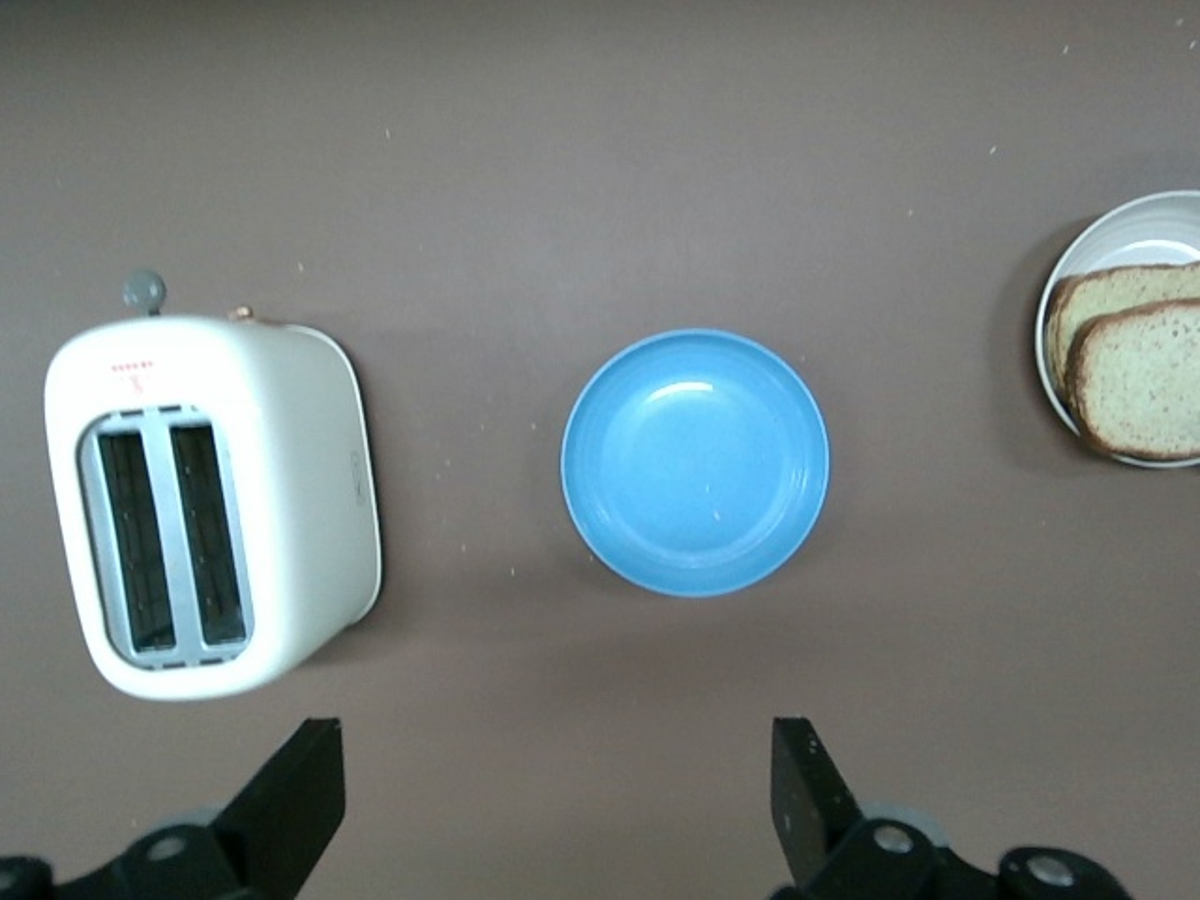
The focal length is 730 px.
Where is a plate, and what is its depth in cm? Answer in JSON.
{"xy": [694, 439], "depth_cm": 55.2}
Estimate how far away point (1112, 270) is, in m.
0.53
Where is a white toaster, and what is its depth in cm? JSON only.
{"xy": [214, 488], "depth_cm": 43.9}
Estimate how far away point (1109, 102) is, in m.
0.53
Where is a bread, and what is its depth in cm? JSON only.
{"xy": [1135, 357], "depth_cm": 50.5}
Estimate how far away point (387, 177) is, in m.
0.54
